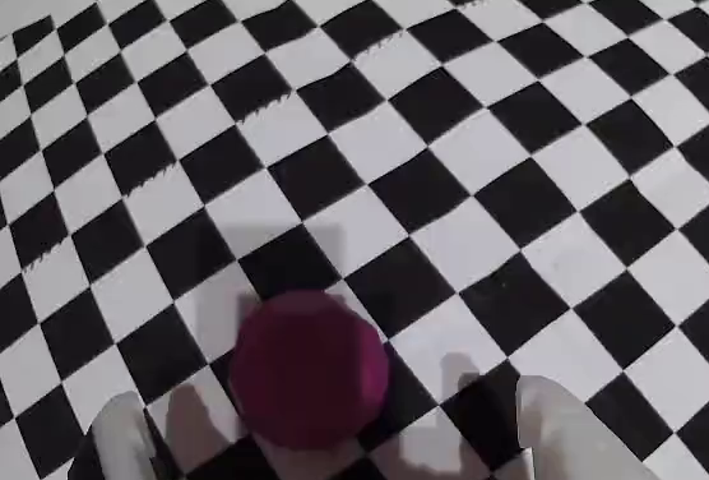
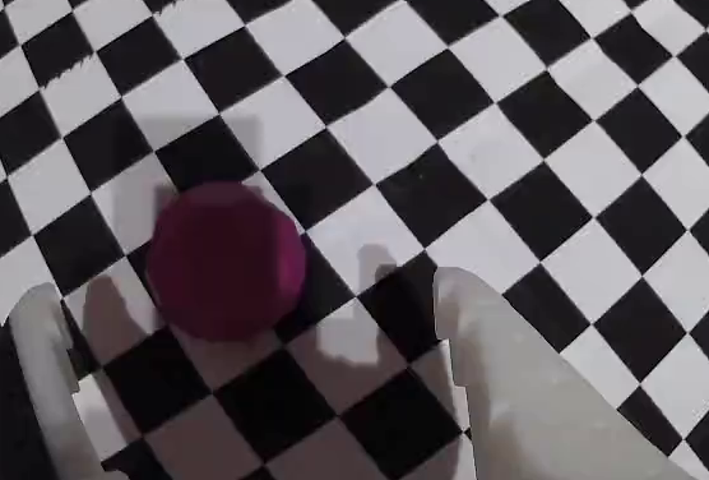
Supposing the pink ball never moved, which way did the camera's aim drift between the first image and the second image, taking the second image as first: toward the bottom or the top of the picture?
The top
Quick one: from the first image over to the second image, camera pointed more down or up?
Down
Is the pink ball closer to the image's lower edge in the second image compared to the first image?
No
